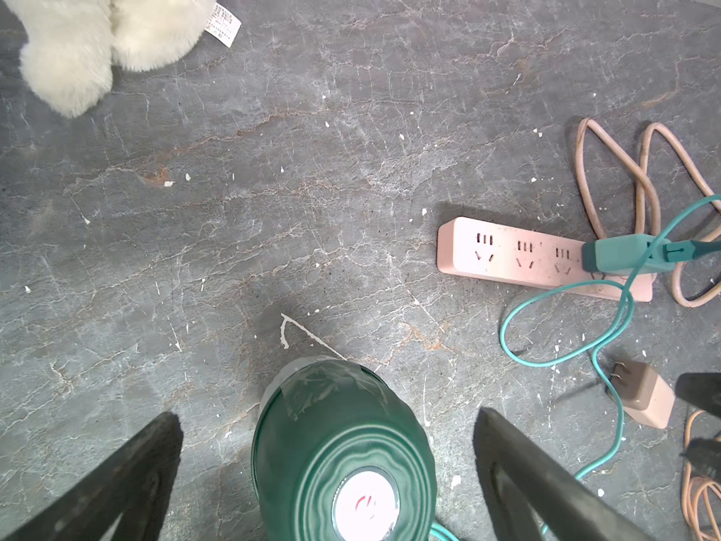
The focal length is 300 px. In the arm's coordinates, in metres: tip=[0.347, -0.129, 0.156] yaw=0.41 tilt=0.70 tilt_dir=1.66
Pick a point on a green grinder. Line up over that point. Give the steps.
Green grinder: pixel (340, 446)
Going straight down, the gripper lands at: (299, 394)
Error right in the image ≈ 0.013 m
Error up in the image ≈ -0.015 m
Image right, in the arm's axes = (cos(yaw), sin(yaw)) = (cos(0.41), sin(0.41)) = (0.917, 0.399)
Image up, in the arm's axes = (-sin(yaw), cos(yaw)) = (-0.399, 0.917)
Move = error right · image right + error up · image up = 0.013 · (0.917, 0.399) + (-0.015) · (-0.399, 0.917) = (0.018, -0.009) m
New position = tip + move = (0.347, -0.129) + (0.018, -0.009) = (0.365, -0.138) m
Length of the move = √(0.018² + (-0.009)²) = 0.02012 m
Lined up before the move (within 0.02 m)? 0.02012 ≥ 0.02, so no
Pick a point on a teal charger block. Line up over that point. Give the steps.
Teal charger block: pixel (618, 254)
Going straight down, the gripper lands at: (299, 394)
Error right in the image ≈ 0.276 m
Error up in the image ≈ 0.082 m
Image right, in the arm's axes = (cos(yaw), sin(yaw)) = (cos(0.41), sin(0.41)) = (0.917, 0.399)
Image up, in the arm's axes = (-sin(yaw), cos(yaw)) = (-0.399, 0.917)
Move = error right · image right + error up · image up = 0.276 · (0.917, 0.399) + 0.082 · (-0.399, 0.917) = (0.220, 0.185) m
New position = tip + move = (0.347, -0.129) + (0.220, 0.185) = (0.567, 0.056) m
Length of the move = √(0.220² + 0.185²) = 0.287 m
Lined up before the move (within 0.02 m)? 0.287 ≥ 0.02, so no
